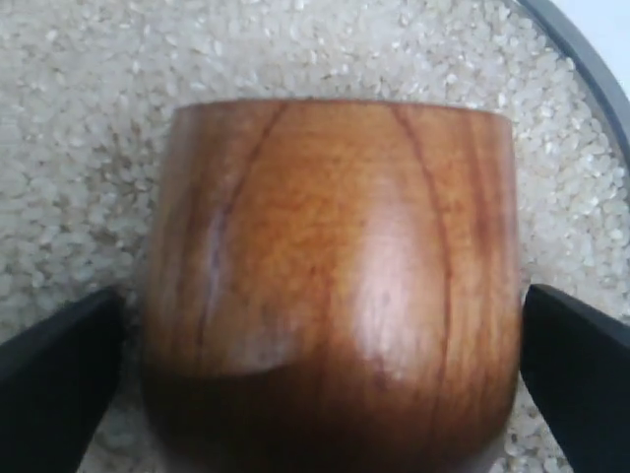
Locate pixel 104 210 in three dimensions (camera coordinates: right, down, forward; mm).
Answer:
(-53, -1, 123)

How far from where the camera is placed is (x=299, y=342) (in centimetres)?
6.6

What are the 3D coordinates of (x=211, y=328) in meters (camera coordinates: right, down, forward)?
(-0.015, 0.016, 0.070)

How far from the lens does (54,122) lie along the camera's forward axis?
127mm

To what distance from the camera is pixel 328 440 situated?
0.07m

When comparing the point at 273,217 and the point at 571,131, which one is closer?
the point at 273,217

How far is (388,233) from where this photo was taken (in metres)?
0.07

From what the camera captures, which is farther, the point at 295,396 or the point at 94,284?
the point at 94,284

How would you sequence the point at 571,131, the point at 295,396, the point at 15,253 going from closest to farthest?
the point at 295,396
the point at 15,253
the point at 571,131

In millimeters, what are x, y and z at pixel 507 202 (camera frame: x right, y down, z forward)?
(31, -2, 80)

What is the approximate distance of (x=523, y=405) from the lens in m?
0.12

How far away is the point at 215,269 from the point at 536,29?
12.8 centimetres

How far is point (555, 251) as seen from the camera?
0.435 feet

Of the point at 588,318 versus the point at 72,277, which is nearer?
the point at 588,318

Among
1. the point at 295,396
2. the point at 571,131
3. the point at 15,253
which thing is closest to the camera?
the point at 295,396

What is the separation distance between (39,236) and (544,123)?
0.454 feet

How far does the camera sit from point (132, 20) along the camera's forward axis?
0.14 meters

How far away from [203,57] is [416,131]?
0.08 metres

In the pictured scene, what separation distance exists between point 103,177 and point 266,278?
7.6cm

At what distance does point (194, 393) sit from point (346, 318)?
2.6 cm

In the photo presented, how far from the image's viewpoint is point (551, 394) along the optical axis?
96 mm

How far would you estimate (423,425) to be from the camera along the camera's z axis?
0.07 m
